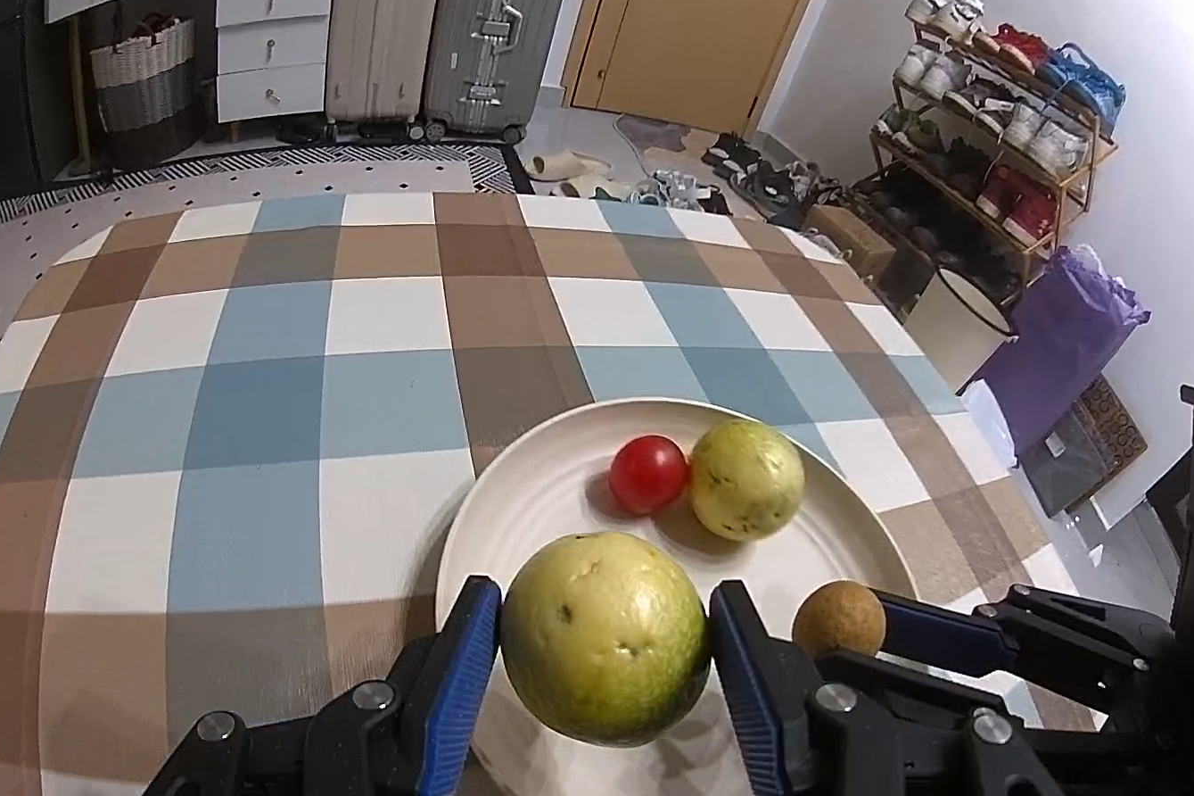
Query: If the small brown fruit located at x=844, y=612 got shoved toward the red tomato located at x=646, y=471, would it move to the right from the camera's view?
Result: No.
Query: In the camera's view, which way would the red tomato located at x=646, y=471 need to slide to line up with the small brown fruit located at x=844, y=612: right or left?
Result: Right.
Query: Sweeping your gaze down the frame from its upper edge, which would you notice first, the yellow-green fruit located at x=602, y=616 or the red tomato located at x=646, y=471?
Result: The red tomato.
Query: Switching sharp focus from the yellow-green fruit located at x=602, y=616 to the red tomato located at x=646, y=471, should the focus distance move nearer or farther?
Result: Farther.
